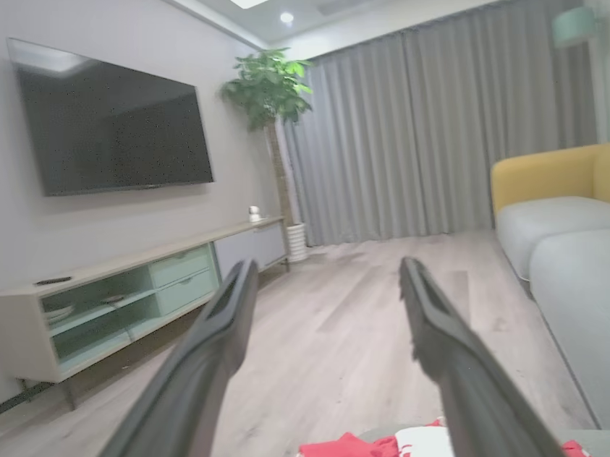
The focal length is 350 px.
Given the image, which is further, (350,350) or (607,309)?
(350,350)

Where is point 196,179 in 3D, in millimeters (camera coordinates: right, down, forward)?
(-765, -347, 2583)

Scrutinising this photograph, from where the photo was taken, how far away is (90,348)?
1.571 meters

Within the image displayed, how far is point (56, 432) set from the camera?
1282 mm

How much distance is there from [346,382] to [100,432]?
881 millimetres

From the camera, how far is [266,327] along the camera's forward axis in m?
1.940

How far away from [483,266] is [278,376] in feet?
5.169

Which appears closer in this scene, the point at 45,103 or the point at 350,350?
the point at 350,350

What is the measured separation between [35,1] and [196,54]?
47.50 inches

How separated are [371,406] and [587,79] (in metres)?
3.468

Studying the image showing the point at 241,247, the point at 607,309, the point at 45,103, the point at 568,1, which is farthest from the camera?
the point at 568,1

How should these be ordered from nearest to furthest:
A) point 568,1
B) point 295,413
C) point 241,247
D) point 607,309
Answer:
1. point 607,309
2. point 295,413
3. point 241,247
4. point 568,1

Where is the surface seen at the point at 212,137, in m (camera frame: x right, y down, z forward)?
(-0.741, -0.740, 2.937)

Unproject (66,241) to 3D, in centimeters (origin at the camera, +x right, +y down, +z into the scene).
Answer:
(-119.7, 6.8, 182.9)

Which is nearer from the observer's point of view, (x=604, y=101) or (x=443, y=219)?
(x=604, y=101)

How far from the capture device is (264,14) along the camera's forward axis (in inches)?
135.97

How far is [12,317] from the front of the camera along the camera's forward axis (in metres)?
1.420

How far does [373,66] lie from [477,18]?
103.4 cm

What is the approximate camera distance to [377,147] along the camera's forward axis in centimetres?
376.2

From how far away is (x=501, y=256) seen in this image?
2395 mm

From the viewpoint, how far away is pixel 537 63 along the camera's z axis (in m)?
3.058

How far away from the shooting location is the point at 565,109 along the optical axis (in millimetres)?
3023

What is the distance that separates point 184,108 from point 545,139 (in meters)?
3.113
